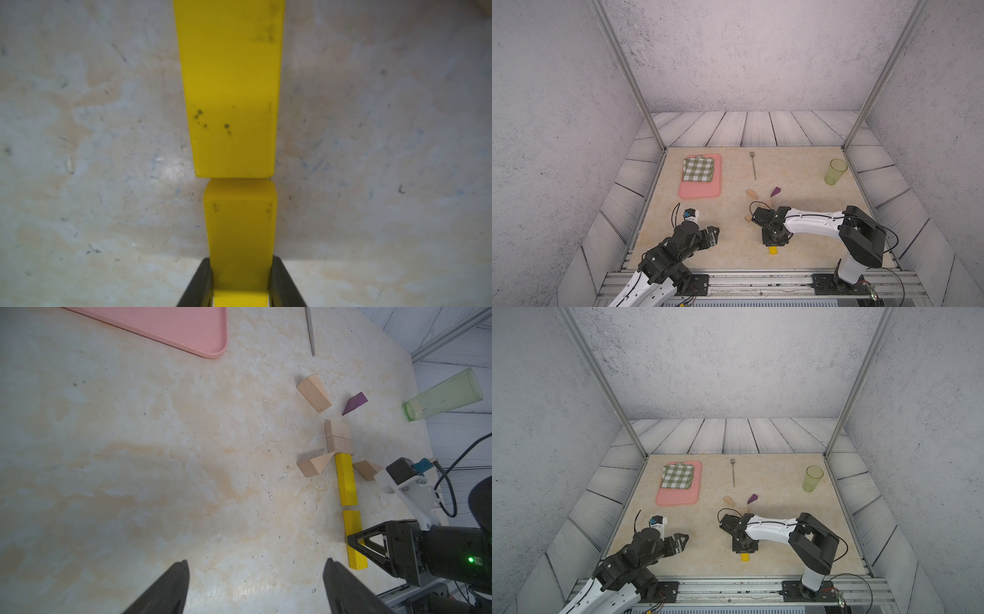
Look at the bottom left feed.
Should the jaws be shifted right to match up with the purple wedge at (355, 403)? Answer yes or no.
Yes
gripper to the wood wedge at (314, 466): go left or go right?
Right
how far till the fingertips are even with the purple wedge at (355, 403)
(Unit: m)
0.306 meters
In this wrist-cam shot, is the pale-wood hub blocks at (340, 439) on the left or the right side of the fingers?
Right
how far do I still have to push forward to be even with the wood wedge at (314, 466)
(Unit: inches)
6.4 inches
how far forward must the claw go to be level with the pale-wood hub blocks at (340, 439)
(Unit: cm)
24.1 centimeters
